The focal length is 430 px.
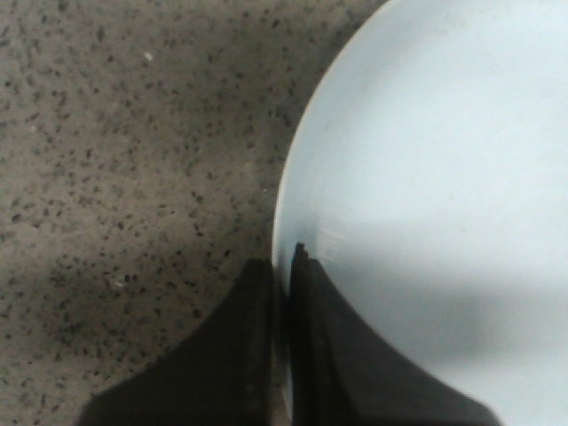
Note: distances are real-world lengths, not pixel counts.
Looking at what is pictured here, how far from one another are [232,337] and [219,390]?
0.059ft

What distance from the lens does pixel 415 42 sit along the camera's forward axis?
13.4cm

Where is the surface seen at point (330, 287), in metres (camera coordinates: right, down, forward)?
(0.011, 0.022, 0.103)

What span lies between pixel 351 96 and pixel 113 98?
70mm

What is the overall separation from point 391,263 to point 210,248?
56mm

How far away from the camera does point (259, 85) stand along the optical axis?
5.09 inches

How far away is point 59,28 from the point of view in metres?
0.126

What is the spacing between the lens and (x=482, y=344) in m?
0.137

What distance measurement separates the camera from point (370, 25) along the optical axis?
0.134 meters

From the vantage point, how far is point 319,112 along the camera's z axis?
131 mm

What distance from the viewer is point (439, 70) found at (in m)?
0.135

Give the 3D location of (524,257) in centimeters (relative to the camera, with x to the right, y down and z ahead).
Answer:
(7.5, 2.0, 13.8)

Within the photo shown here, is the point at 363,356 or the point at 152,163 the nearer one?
the point at 363,356

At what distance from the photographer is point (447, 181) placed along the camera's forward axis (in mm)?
136

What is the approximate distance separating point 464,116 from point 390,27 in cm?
3.6

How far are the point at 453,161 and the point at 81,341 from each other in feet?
0.402

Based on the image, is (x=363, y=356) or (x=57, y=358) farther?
(x=57, y=358)

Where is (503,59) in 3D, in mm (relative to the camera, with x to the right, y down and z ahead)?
(68, -42, 136)

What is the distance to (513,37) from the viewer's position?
0.136 m

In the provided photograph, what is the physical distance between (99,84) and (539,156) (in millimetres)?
136
